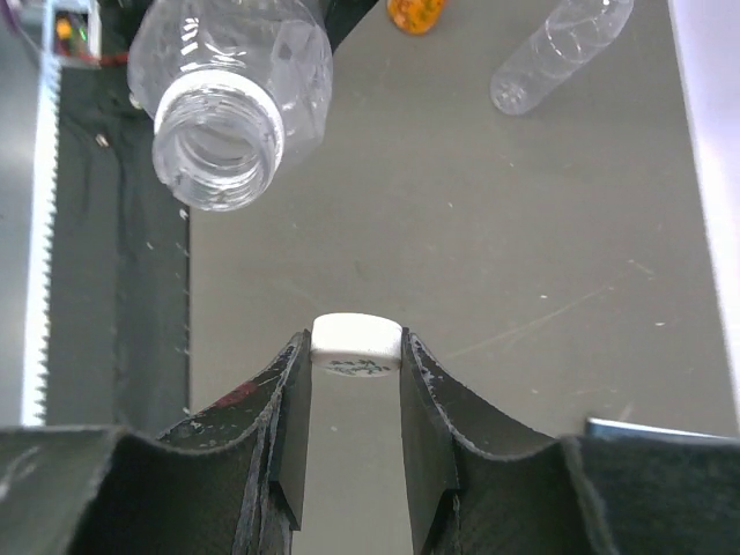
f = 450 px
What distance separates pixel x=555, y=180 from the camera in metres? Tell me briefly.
It's roughly 0.586 m from the lens.
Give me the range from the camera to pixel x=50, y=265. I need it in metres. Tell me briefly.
Maybe 0.394 m.
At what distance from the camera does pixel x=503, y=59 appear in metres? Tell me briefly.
The depth is 0.592 m.
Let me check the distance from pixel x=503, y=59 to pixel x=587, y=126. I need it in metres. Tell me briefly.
I'd say 0.150 m.
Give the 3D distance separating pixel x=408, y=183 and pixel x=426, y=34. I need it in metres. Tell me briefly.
Roughly 0.202 m.
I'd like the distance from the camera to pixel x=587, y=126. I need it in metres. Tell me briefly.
Estimated at 0.619 m.
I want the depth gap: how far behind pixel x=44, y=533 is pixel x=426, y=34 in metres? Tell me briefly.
by 0.531 m
